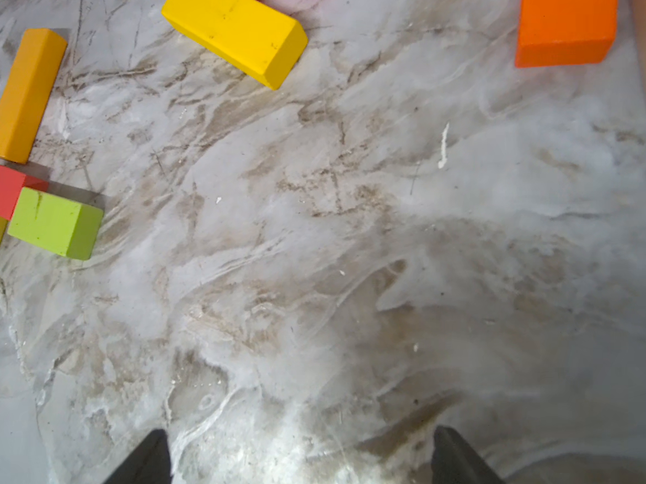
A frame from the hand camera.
**Question:** Of the spot at pixel (557, 238) and the spot at pixel (8, 458), which sits deeper in the scene?
**Answer:** spot at pixel (8, 458)

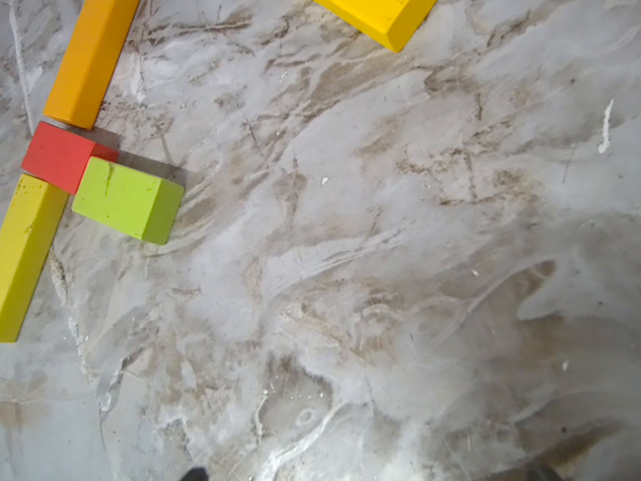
**Question:** Of the spot at pixel (313, 35) and the spot at pixel (455, 472), which sits deeper in the scene?
**Answer:** spot at pixel (313, 35)

